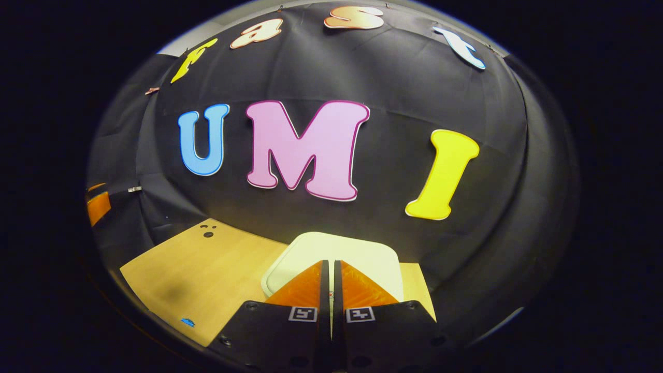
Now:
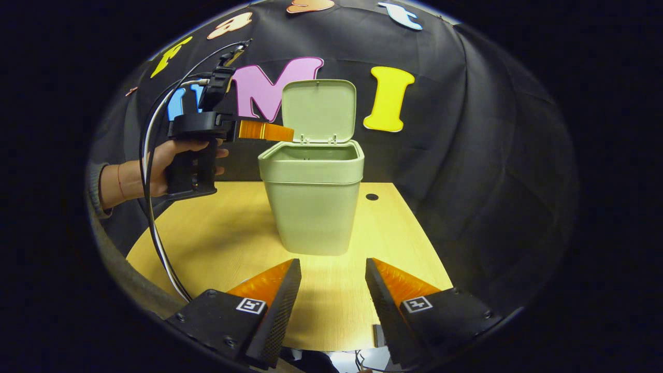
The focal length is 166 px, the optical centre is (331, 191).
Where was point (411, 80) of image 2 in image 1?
[475, 152]
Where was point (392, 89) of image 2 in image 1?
[452, 165]
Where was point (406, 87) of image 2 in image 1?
[467, 163]
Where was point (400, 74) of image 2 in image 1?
[464, 144]
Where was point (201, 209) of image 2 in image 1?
[202, 258]
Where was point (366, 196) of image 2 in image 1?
hidden
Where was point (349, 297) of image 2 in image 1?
out of view
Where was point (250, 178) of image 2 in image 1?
[261, 236]
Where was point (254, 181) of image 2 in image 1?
[265, 239]
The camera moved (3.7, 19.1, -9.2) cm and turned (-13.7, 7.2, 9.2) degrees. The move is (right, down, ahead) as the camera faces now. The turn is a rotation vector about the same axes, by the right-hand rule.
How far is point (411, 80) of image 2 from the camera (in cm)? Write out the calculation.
In image 1: (475, 152)
Lens distortion: too large to triangulate
Estimated depth ≈ 40.3 cm
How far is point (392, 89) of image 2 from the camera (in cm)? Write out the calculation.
In image 1: (452, 165)
Lens distortion: too large to triangulate
Estimated depth ≈ 44.3 cm
